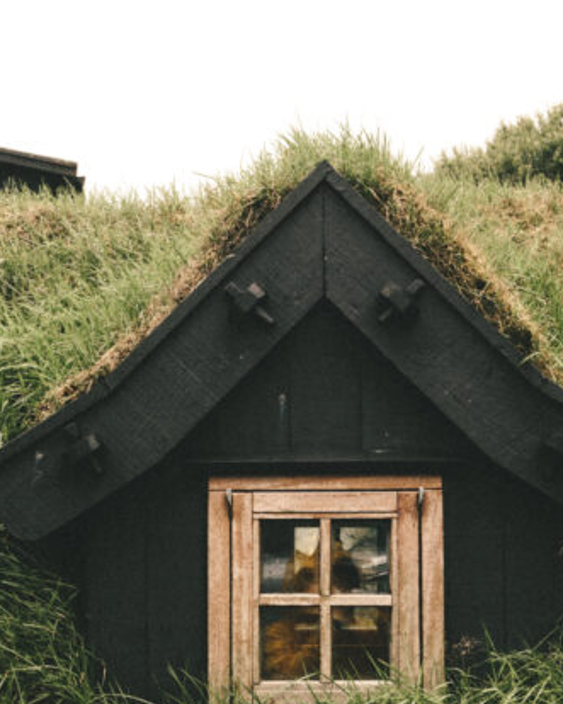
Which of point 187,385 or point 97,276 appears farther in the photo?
point 97,276

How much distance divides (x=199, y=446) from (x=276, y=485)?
1.09ft

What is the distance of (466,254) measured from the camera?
3.78 metres

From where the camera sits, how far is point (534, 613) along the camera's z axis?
3638 mm

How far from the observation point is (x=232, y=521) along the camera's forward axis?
3598 mm

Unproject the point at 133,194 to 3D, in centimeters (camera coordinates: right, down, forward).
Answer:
(-123, -130, 803)

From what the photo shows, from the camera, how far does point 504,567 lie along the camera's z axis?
3.64 m

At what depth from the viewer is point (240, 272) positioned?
3472 millimetres

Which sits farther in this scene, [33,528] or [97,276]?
[97,276]

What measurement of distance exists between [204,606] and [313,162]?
1.96m

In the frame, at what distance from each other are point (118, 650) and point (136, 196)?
5007 millimetres

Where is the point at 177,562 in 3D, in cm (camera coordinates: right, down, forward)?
(-40, 82, 367)

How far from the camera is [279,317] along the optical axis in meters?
3.48

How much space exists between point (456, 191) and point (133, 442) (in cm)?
423

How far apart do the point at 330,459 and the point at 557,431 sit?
84 cm

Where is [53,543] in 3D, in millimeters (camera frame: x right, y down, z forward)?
(-961, 809, 3991)

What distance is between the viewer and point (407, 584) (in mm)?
3567

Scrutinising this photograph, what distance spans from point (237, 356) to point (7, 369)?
1978 millimetres

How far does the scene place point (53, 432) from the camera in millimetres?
3408

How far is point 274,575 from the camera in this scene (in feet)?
12.0

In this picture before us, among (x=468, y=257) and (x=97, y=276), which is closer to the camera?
(x=468, y=257)
